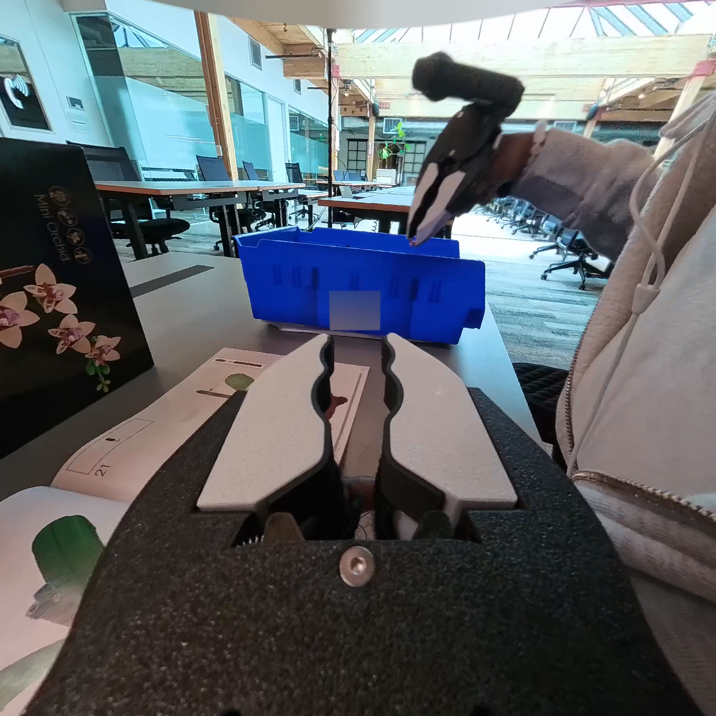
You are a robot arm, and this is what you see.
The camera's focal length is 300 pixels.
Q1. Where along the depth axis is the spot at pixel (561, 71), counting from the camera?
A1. 454.3 cm

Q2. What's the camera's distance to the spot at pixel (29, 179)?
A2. 19.4 cm

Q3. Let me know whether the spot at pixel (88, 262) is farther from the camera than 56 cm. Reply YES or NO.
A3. NO

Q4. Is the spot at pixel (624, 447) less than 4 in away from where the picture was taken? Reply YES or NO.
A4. NO

